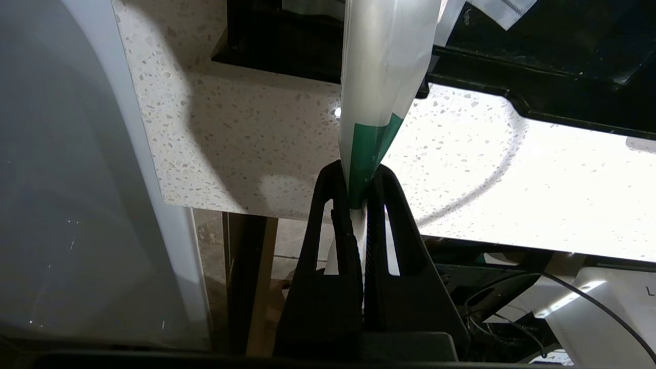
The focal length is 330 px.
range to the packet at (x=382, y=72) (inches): 3.6
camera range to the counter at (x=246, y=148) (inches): 9.1
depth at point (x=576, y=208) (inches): 11.1
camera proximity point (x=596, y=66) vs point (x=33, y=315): point (x=596, y=66)
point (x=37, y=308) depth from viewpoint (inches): 38.8
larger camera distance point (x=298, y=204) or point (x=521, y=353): point (x=521, y=353)
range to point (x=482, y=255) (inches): 15.4
